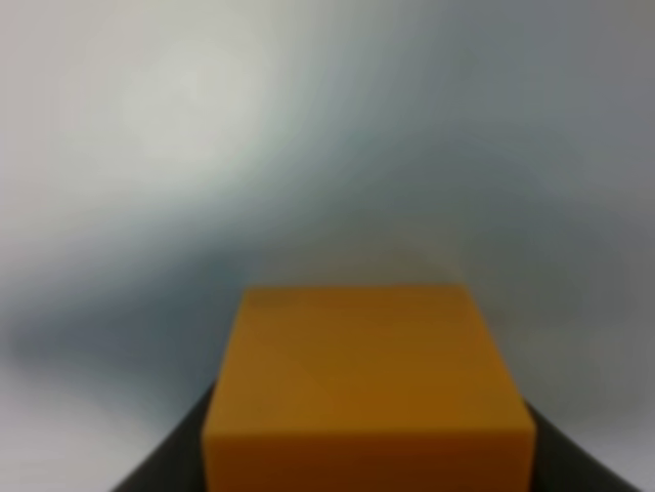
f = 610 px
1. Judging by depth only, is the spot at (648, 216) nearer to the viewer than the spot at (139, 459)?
Yes
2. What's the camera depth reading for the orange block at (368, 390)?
It's 8.8 cm away.
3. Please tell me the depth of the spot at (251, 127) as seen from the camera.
Roughly 10.1 cm from the viewpoint.
